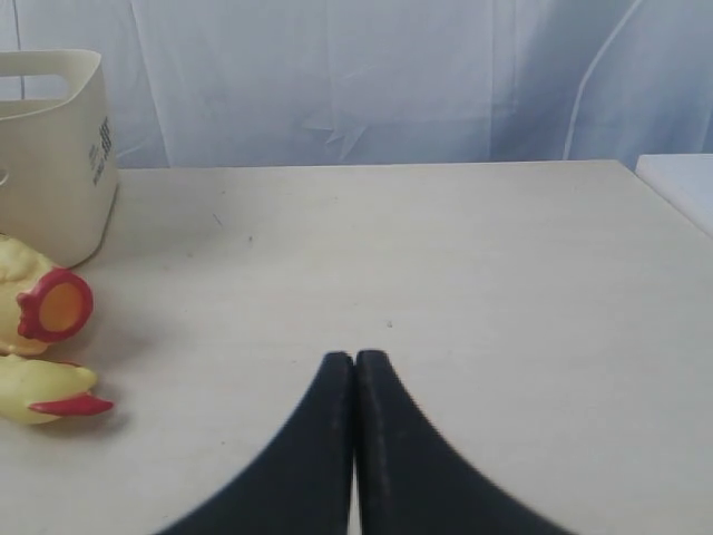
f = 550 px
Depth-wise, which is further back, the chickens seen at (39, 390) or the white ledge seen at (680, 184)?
white ledge
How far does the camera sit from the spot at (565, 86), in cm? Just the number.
76.4
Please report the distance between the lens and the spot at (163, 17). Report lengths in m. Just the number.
0.705
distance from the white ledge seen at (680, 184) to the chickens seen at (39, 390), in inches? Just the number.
24.2
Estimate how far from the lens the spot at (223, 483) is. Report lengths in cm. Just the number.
30.7
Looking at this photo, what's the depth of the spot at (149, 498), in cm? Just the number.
29.9
